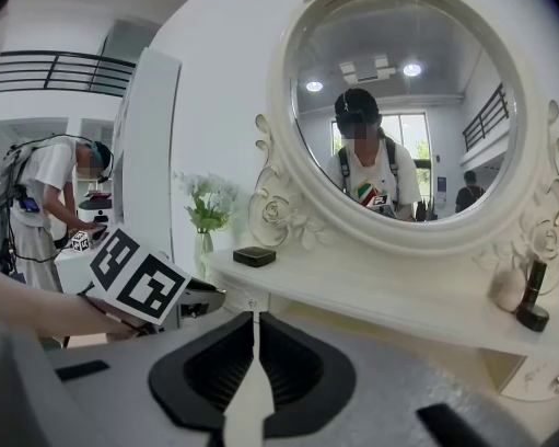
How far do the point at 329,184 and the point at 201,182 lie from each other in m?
0.262

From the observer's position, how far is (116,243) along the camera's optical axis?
4.44 inches

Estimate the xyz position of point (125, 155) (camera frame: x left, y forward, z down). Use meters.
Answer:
(0.720, 0.558, -0.343)

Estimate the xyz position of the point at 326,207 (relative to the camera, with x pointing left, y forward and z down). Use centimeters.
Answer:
(-8.3, 29.1, -2.8)

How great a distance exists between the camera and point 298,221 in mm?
335

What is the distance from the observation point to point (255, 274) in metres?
0.257

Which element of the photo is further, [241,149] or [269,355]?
[241,149]

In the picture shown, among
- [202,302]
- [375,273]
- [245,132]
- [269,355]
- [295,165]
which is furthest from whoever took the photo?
[245,132]

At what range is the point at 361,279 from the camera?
0.269 metres

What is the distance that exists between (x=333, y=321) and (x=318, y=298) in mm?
126

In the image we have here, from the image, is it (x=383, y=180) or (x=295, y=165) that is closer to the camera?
(x=383, y=180)

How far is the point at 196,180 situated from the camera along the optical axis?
12.95 inches

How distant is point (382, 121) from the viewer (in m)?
0.255

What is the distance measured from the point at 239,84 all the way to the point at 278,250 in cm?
49.0

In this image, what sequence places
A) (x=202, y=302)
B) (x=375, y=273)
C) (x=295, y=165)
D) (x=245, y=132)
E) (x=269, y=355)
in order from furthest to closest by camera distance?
1. (x=245, y=132)
2. (x=295, y=165)
3. (x=375, y=273)
4. (x=202, y=302)
5. (x=269, y=355)

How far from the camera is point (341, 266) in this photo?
29.3 cm

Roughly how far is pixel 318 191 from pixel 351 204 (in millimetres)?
61

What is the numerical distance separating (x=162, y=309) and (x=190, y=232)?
61.0 cm

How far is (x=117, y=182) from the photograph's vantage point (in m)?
0.932

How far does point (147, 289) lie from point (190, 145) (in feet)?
2.212

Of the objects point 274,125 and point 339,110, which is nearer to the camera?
point 339,110

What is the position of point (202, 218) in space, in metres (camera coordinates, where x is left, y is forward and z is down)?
(0.190, 0.382, -0.014)

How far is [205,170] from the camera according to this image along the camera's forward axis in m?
0.535
